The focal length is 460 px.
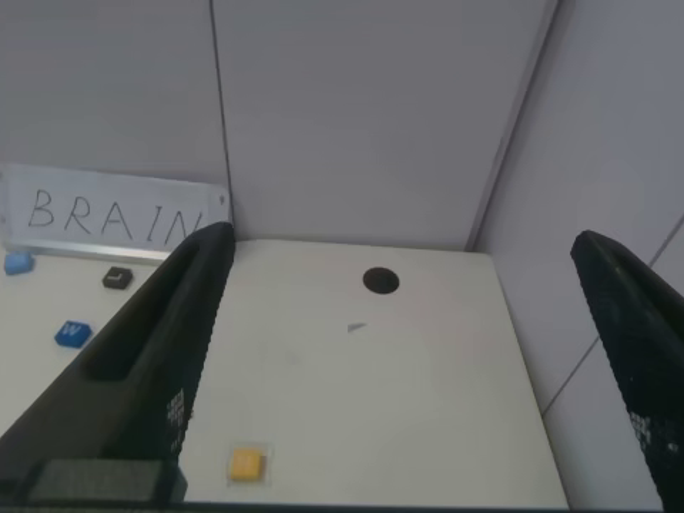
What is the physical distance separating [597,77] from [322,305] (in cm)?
45.9

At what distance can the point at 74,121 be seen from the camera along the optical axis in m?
0.66

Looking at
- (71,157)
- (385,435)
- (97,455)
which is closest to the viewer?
(97,455)

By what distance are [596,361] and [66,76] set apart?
0.74m

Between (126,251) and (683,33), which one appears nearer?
(683,33)

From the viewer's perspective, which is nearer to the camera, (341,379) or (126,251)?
(341,379)

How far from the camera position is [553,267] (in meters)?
0.60

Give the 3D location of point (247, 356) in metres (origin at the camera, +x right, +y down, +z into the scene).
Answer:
(-0.125, 0.134, 0.621)

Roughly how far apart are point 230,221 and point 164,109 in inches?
7.18

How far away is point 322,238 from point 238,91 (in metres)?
0.28

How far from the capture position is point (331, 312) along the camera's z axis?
2.251 feet

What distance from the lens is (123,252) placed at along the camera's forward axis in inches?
28.50

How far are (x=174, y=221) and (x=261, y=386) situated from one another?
29.4cm

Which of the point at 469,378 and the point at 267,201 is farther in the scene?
the point at 267,201

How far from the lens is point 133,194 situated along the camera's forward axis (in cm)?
70.9

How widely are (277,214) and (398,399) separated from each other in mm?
352

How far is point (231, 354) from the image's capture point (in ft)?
2.04

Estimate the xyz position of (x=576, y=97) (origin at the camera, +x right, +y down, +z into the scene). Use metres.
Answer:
(0.283, -0.192, 0.542)

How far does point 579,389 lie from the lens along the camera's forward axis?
53.8cm

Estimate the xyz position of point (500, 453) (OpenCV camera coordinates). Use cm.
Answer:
(19.2, 23.9, 54.4)

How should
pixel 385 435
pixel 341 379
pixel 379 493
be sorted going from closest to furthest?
pixel 379 493, pixel 385 435, pixel 341 379

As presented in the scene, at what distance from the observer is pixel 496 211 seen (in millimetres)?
769

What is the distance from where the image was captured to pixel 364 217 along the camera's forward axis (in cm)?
76.7
